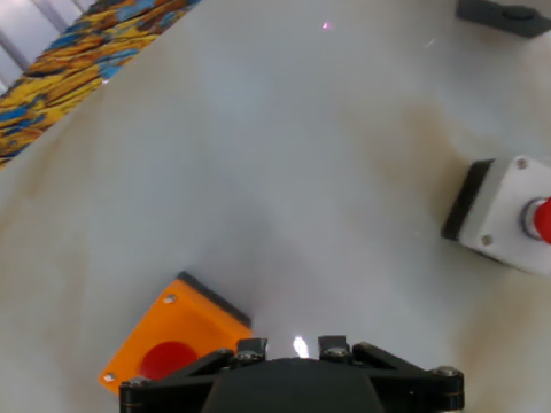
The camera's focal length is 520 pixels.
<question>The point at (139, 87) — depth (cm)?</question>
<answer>Approximately 41.3 centimeters.</answer>
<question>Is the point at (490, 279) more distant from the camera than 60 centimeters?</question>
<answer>No.</answer>
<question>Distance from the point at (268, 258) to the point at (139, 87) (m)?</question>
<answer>Approximately 0.169 meters.</answer>
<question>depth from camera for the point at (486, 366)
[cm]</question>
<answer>Approximately 43.6 centimeters.</answer>
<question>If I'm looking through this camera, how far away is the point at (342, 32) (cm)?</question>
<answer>Approximately 42.1 centimeters.</answer>
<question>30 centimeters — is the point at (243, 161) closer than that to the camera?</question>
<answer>No.</answer>
